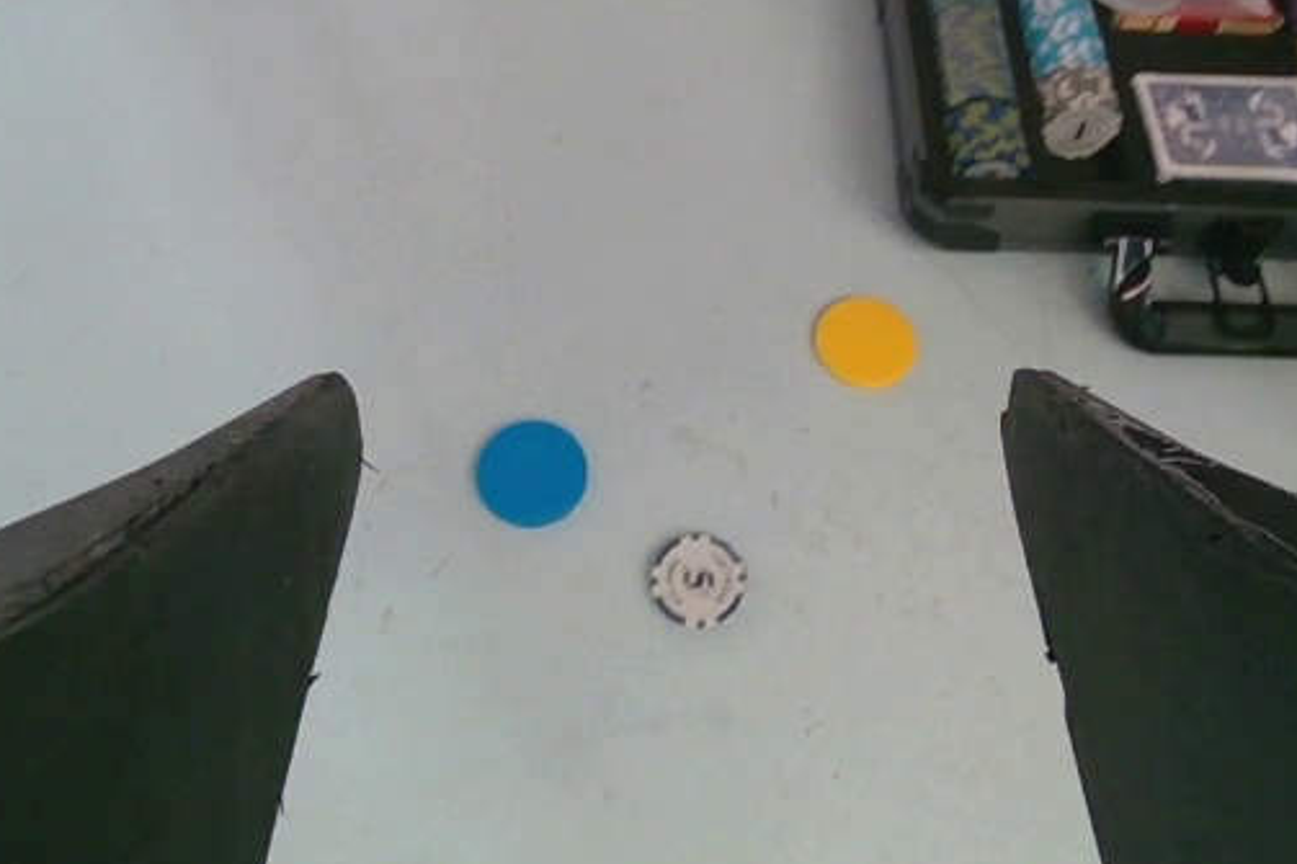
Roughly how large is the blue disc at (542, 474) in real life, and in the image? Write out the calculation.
Physical size ≈ 4.9 cm
Edge pixels: (478, 474), (586, 474)
Size in the image = 586 - 478 = 108 px
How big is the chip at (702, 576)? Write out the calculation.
Physical size ≈ 3.9 cm
Edge pixels: (665, 614), (731, 548)
Size in the image = √((731 - 665)² + (614 - 548)²) = 93 px
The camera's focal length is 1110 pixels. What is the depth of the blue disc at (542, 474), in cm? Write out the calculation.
Depth = focal length × physical size / size in the image = 1110 × 4.9 / 108 = 50.4 cm
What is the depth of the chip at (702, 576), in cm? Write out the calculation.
Depth = focal length × physical size / size in the image = 1110 × 3.9 / 93 = 46.5 cm
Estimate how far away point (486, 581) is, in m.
0.474
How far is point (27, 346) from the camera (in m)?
0.522
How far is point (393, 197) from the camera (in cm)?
58.1
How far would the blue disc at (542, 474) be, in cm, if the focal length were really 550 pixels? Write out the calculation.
Depth = focal length × physical size / size in the image = 550 × 4.9 / 108 = 25.0 cm
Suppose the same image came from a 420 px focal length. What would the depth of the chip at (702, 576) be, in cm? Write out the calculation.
Depth = focal length × physical size / size in the image = 420 × 3.9 / 93 = 17.6 cm
